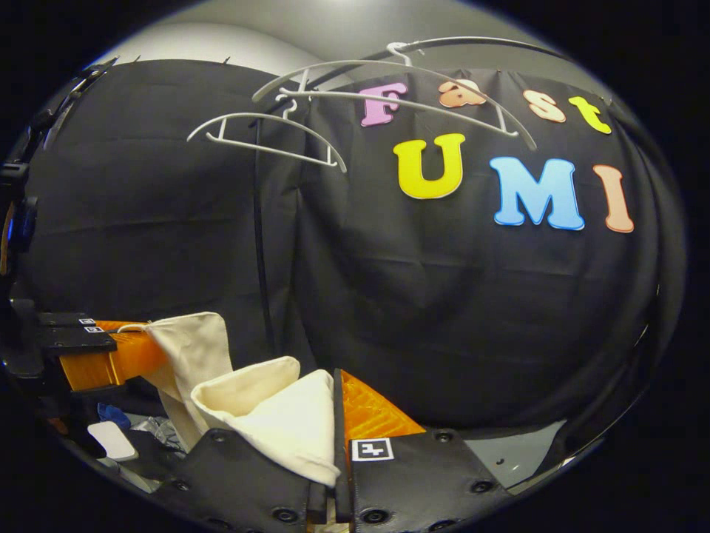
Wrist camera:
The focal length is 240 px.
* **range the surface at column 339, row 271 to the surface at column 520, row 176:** 859 millimeters.
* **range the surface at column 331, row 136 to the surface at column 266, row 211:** 571 millimeters.
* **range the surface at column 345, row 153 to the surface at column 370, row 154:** 133 millimeters.
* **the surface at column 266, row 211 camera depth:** 972 millimeters.
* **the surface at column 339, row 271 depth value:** 1010 millimeters.
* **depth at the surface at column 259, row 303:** 1012 millimeters.
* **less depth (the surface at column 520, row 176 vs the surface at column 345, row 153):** The surface at column 520, row 176.
